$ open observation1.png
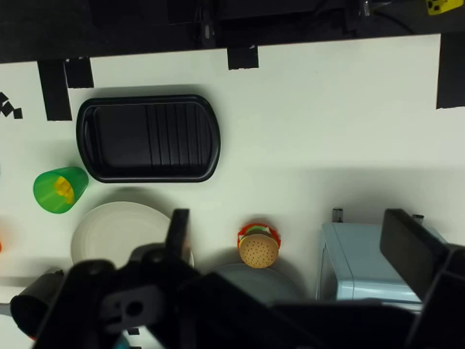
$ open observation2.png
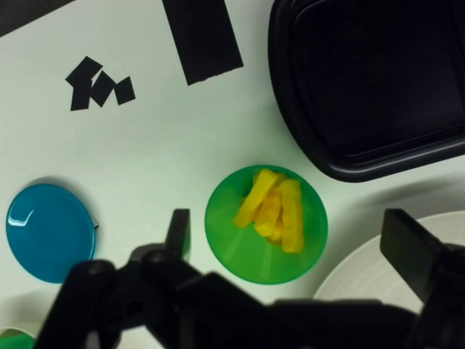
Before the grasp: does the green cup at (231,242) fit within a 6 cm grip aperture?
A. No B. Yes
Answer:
A
